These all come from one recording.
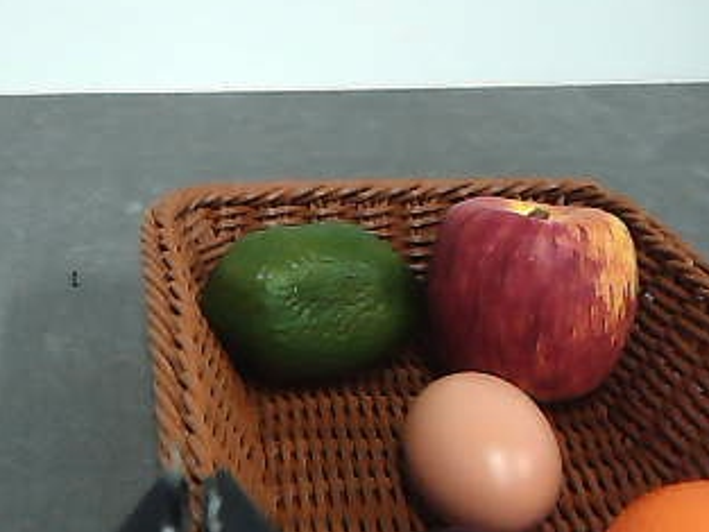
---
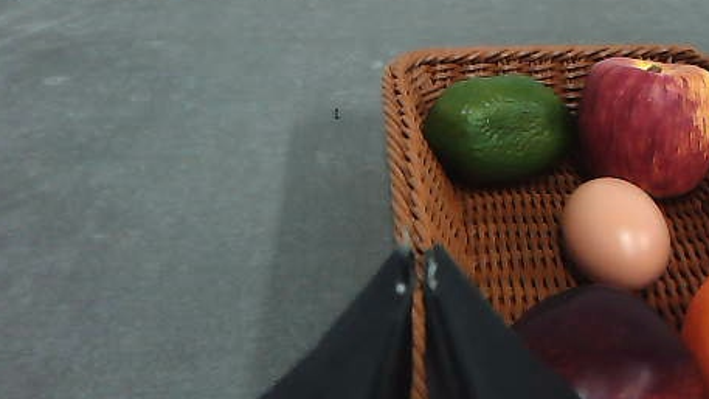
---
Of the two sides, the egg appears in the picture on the right.
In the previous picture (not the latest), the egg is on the right.
